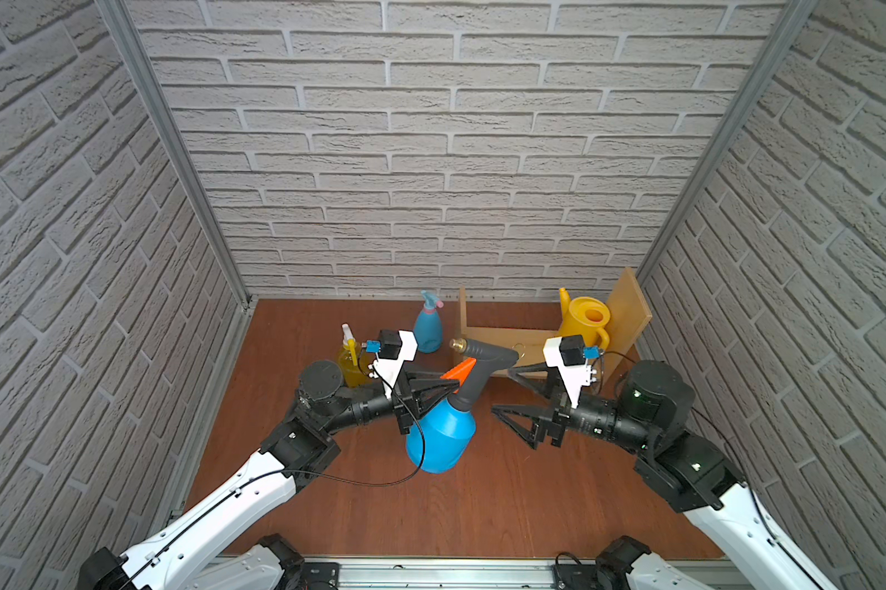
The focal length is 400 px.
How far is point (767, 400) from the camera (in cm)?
76.9
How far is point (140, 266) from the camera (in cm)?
79.7
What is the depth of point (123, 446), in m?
0.761
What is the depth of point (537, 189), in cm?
99.2
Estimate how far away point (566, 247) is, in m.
1.122
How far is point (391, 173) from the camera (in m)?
0.958
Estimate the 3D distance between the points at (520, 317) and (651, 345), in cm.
37.5
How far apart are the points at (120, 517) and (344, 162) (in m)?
0.862
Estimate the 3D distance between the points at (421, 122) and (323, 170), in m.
0.256
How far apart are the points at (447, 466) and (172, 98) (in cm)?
91.4
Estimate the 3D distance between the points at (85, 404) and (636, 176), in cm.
122.2
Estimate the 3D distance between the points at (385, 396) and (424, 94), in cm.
64.0
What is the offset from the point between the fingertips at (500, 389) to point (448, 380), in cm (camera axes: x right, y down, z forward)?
-7.8, -1.6, -1.5
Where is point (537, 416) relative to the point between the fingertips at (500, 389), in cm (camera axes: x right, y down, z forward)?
3.0, 2.3, -8.4
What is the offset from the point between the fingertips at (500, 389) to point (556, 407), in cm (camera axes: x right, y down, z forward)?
5.8, 1.4, -7.4
